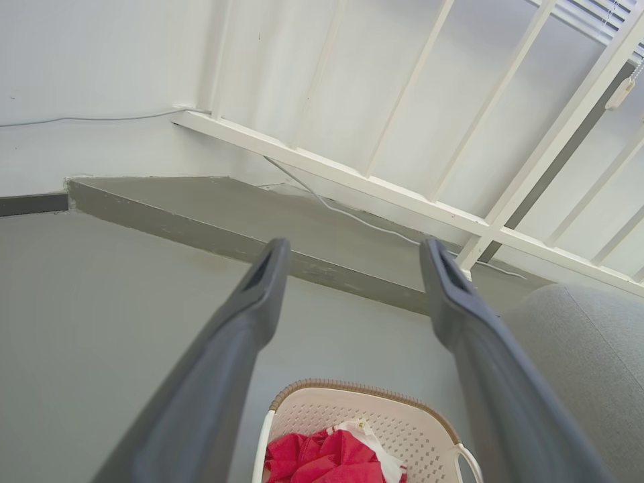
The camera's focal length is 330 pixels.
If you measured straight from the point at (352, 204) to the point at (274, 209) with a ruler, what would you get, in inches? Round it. 12
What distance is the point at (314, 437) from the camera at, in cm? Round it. 50
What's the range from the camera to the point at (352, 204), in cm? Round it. 109
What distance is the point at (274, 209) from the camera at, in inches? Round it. 35
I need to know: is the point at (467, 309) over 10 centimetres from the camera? No
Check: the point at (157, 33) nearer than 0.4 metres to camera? No
